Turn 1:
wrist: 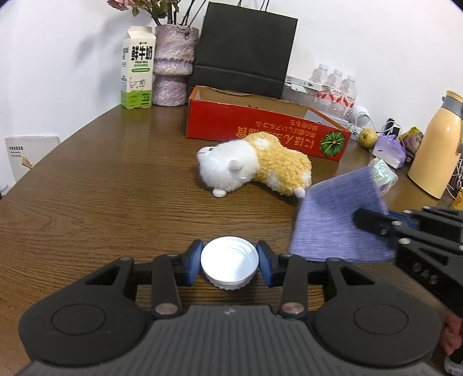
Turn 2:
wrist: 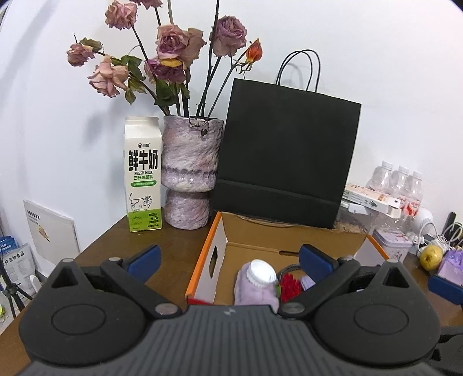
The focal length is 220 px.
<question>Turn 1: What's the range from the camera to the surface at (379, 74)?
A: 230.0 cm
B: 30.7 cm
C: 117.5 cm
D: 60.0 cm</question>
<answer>D</answer>
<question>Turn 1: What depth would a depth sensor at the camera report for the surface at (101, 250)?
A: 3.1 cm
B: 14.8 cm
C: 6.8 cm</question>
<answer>B</answer>
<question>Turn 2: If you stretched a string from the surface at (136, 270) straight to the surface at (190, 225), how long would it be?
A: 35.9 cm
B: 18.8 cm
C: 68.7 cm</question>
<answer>A</answer>
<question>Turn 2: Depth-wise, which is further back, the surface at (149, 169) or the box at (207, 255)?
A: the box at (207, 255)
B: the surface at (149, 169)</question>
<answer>B</answer>
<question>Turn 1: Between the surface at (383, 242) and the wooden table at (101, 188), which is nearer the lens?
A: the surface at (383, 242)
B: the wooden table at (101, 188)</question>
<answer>A</answer>
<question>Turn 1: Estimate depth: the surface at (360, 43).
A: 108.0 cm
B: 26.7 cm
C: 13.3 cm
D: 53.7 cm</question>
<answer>D</answer>
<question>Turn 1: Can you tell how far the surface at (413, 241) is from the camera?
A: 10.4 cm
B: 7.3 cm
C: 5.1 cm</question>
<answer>A</answer>
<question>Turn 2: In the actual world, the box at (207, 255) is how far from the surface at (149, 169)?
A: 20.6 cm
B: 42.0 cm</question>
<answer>A</answer>
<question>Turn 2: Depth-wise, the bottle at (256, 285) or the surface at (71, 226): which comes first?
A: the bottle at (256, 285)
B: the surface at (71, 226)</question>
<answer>A</answer>
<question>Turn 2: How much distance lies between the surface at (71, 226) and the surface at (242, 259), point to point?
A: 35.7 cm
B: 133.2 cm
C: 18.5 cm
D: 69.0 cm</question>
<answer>D</answer>
